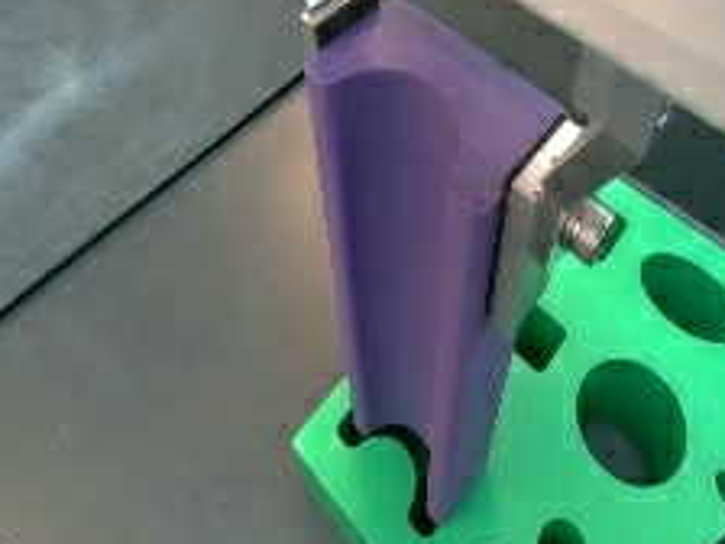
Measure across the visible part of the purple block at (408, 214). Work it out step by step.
True size ≈ 13.9 cm
Endpoints: (363, 431), (447, 29)
Size in pixels = √((447 − 363)² + (431 − 29)²) = 411 px
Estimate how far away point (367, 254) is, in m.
0.160
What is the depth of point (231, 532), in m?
0.277
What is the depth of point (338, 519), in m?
0.256
